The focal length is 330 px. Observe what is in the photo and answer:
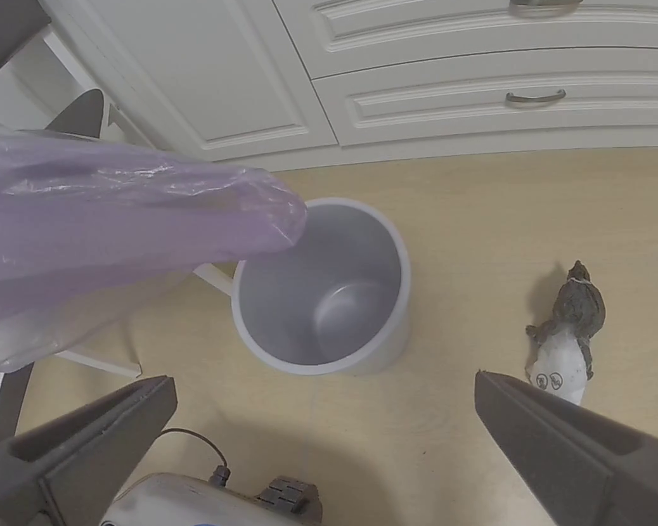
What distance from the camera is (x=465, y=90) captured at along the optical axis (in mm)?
507

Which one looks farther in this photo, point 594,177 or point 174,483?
point 594,177

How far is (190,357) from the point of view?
0.69m

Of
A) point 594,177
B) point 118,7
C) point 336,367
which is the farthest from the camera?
point 594,177

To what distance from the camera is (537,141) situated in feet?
1.92

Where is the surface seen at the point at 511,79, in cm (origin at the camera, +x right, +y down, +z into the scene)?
(31.6, -30.3, 46.5)

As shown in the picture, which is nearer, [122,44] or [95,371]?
[122,44]

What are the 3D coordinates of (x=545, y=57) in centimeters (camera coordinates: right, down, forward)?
(35.4, -31.6, 40.8)

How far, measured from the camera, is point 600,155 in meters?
0.56

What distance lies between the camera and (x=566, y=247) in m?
0.53

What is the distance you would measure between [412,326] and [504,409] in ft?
1.65

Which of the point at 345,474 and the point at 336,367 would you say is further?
the point at 345,474

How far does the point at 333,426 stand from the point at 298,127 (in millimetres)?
586

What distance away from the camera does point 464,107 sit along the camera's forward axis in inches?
21.41

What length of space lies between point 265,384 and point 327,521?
26.6 cm

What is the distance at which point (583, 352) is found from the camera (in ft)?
1.32

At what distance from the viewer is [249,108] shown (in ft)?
2.05

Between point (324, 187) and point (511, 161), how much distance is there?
0.42 meters

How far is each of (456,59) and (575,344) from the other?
0.47 metres

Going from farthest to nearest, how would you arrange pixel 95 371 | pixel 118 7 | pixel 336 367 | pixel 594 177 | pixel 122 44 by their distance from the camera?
pixel 95 371, pixel 594 177, pixel 122 44, pixel 118 7, pixel 336 367

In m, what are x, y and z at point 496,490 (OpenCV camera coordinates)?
(0.252, 0.352, 0.423)

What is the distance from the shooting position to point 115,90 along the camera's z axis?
0.60 metres

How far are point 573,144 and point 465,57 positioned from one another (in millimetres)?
333
